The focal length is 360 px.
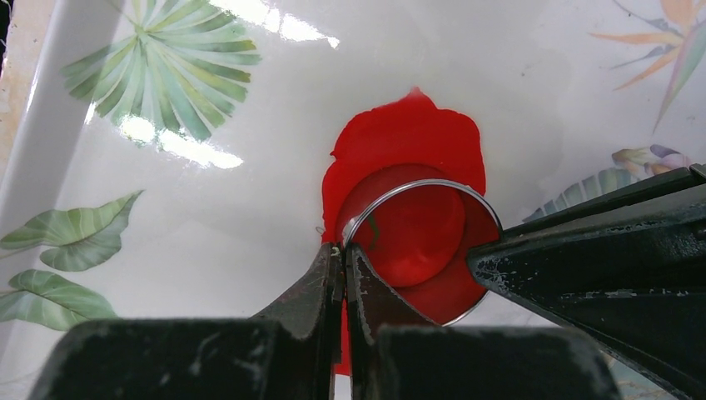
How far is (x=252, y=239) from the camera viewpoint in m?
0.17

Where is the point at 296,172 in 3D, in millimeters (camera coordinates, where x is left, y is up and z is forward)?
(25, 13, 161)

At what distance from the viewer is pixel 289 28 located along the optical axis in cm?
14.1

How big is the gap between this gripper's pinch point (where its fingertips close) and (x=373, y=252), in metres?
0.03

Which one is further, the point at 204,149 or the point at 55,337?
the point at 55,337

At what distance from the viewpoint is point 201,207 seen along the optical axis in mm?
161

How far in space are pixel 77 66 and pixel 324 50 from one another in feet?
0.31

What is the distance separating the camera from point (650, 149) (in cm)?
18.6

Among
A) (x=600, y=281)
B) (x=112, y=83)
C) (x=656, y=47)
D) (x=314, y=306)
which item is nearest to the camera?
(x=314, y=306)

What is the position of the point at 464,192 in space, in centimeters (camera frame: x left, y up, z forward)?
(-4.8, 0.4, 15.4)

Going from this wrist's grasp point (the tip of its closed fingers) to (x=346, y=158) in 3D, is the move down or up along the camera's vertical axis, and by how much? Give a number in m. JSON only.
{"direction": "up", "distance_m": 0.040}

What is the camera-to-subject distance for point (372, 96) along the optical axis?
154mm

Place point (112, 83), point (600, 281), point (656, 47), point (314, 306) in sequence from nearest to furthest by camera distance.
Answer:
point (314, 306) → point (600, 281) → point (112, 83) → point (656, 47)

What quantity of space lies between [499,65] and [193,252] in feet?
0.53

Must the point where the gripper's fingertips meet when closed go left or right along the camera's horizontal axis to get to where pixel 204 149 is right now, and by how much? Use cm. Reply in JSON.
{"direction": "left", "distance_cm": 5.9}

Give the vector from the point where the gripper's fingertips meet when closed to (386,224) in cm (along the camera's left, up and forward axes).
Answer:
(-2.0, 1.0, 2.1)

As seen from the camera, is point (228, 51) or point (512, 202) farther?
point (512, 202)

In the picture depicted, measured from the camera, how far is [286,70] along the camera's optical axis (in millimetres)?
146

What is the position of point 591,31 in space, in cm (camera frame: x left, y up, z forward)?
(-10.7, 7.6, 15.9)

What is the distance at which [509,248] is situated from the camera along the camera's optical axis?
137 millimetres

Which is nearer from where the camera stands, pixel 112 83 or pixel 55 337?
pixel 112 83

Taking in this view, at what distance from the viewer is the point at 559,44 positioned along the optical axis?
15.9 cm

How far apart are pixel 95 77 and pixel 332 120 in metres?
0.09

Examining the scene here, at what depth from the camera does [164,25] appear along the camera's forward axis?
0.13m

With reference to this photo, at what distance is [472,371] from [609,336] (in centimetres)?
12.1

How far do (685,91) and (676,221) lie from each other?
4.94 inches

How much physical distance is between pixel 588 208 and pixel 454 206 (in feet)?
0.18
